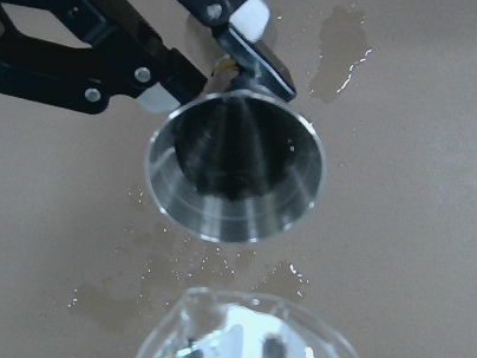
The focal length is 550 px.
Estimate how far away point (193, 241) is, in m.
0.40
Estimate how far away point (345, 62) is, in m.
0.36
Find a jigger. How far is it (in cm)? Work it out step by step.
Position in the image: (237, 169)
Edge pixels: (155, 201), (316, 133)
Size in the image = √((316 - 155)² + (201 - 133)²) = 175 px
Physical size ≈ 4.8 cm
Distance = focal length · physical size / size in the image = 550 · 4.8 / 175 = 15.1 cm
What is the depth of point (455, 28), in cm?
34.8
